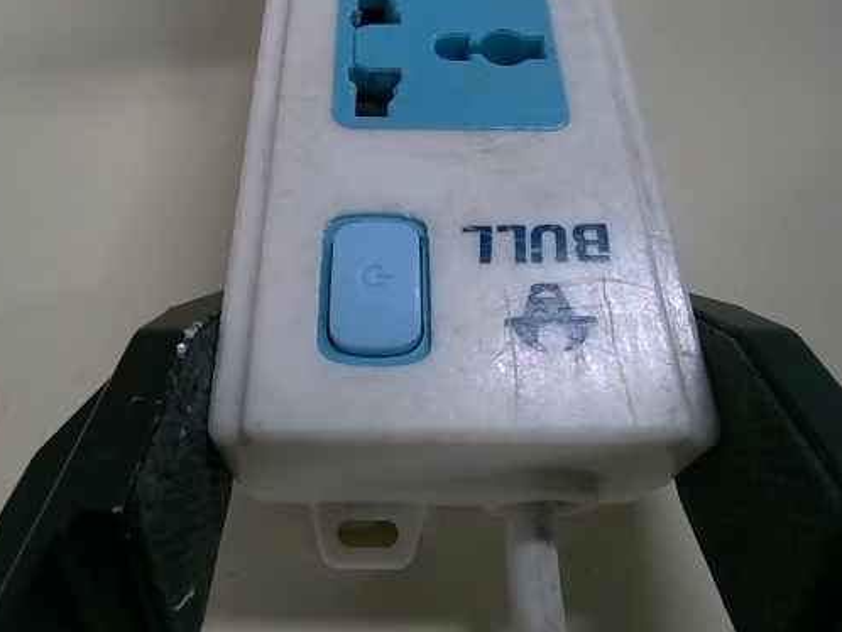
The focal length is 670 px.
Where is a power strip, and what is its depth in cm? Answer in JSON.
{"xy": [459, 325], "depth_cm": 7.7}
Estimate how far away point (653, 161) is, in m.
0.09
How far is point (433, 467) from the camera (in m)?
0.07
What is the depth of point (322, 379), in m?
0.07
